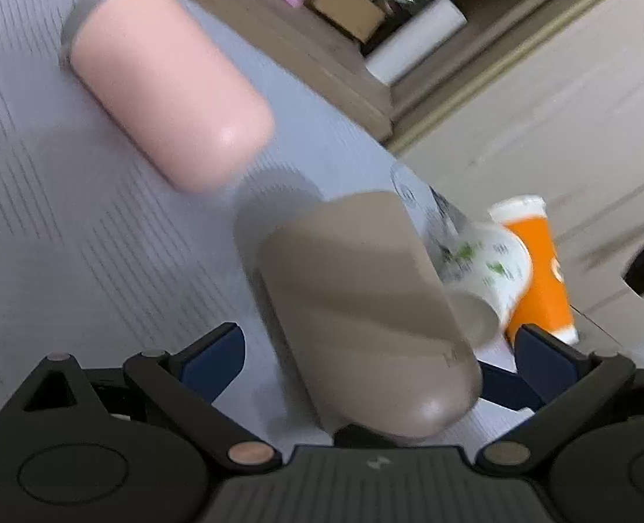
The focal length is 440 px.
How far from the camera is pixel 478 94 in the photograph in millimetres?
554

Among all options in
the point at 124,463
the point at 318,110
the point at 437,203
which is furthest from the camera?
the point at 437,203

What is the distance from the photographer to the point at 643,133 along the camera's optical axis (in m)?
0.551

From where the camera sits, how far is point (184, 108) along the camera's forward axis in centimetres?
17.5

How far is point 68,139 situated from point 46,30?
0.265 feet

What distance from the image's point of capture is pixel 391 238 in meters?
0.180

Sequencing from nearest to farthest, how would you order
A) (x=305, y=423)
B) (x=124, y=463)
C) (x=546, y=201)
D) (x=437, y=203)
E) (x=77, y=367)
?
(x=124, y=463) → (x=77, y=367) → (x=305, y=423) → (x=437, y=203) → (x=546, y=201)

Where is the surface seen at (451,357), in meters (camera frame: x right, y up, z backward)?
(0.051, -0.039, -0.167)

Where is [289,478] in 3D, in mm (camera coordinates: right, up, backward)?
(-6, -32, -58)

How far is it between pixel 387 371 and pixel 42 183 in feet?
0.537

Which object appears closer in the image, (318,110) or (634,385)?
(634,385)

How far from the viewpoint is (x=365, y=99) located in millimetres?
618

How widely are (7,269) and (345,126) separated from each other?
28.3cm

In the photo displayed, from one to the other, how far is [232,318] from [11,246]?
105 mm

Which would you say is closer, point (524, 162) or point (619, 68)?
point (619, 68)

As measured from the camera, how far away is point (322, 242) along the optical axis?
177 mm

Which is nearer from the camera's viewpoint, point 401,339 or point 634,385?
point 634,385

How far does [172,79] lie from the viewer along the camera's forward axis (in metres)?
0.170

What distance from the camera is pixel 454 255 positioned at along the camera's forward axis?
0.315 meters

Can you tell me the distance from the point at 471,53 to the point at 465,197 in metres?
0.249

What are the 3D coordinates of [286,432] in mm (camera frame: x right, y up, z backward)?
(-18, -77, -185)

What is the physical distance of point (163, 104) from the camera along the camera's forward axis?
173mm

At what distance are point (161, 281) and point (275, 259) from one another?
52 millimetres
